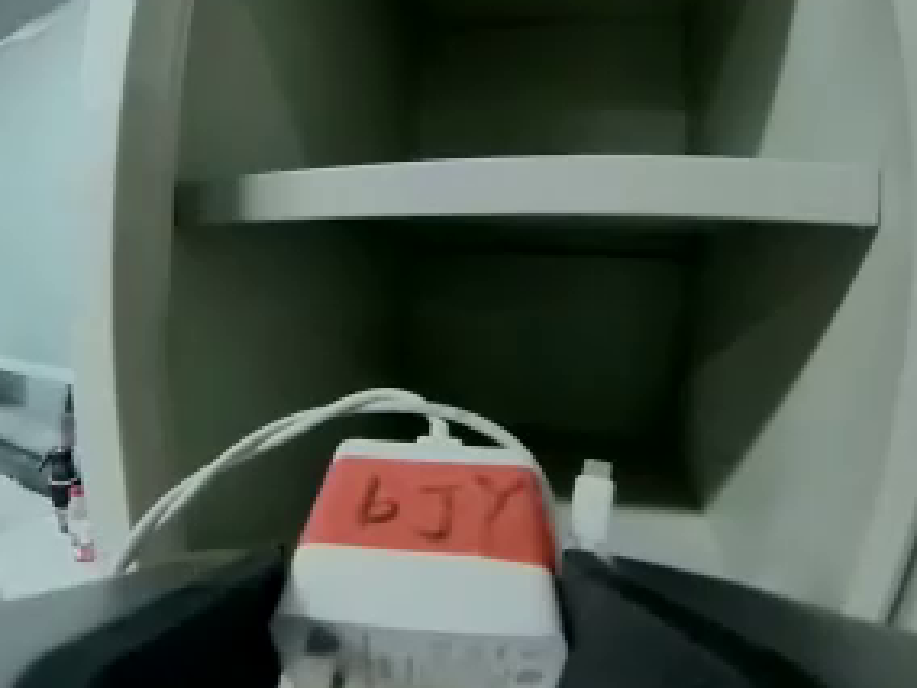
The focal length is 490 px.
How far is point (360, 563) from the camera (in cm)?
8.9
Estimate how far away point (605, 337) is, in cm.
50.0
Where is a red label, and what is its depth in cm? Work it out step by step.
Position in the image: (372, 502)
Edges: (319, 494), (547, 520)
Span in the image = sqrt((547 - 319)**2 + (520 - 494)**2) = 229 px
Physical span ~ 5.1 cm
Distance from the camera = focal length * physical span / span in the image = 490 * 5.1 / 229 = 10.9 cm
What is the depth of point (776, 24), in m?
0.21
